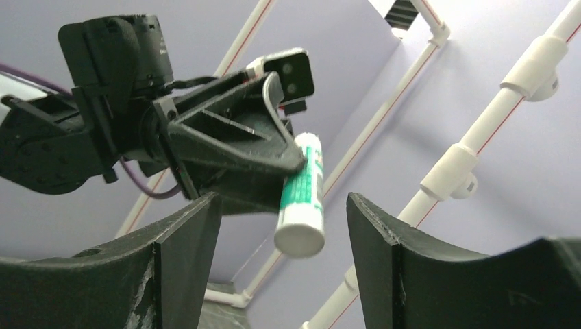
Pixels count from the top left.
direct distance the point at (488, 93)–the point at (73, 193) (centimetres): 87.1
line length the point at (20, 67) to the point at (248, 226) (centimetres): 60.9
depth gap the point at (20, 67) vs the point at (184, 296) (centimetres): 38.1
which farther the point at (488, 93) vs the point at (248, 226): point at (248, 226)
the point at (466, 235) depth value (centimetres): 55.3
the point at (73, 193) depth (centimetres): 60.3
viewer distance to the point at (64, 279) (centimetres): 4.9
